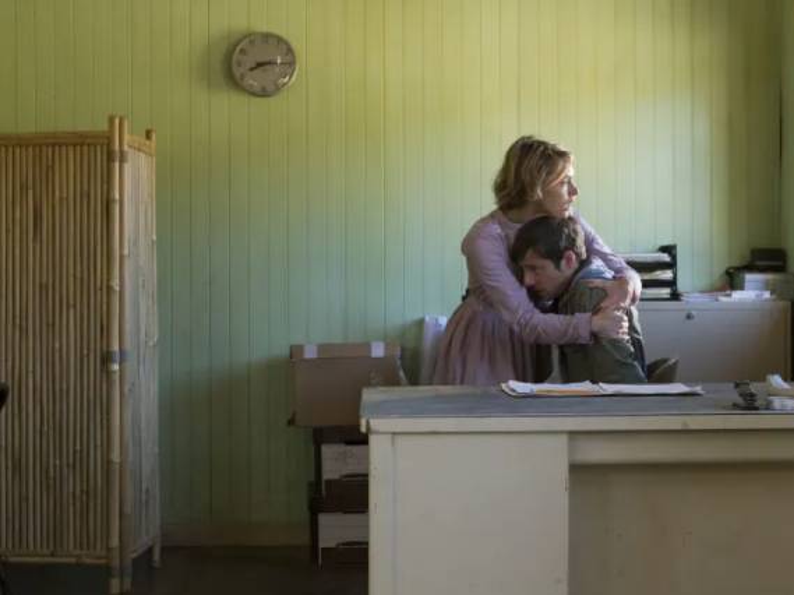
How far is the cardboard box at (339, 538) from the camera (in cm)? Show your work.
Opposite edges: (320, 513), (319, 564)
Real span ≈ 21.7 cm
Apparent span = √((320 - 319)² + (564 - 513)²) = 51 px
Focal length ≈ 1120 px
Distance = focal length × real span / apparent span = 1120 × 21.7 / 51 = 476.5 cm
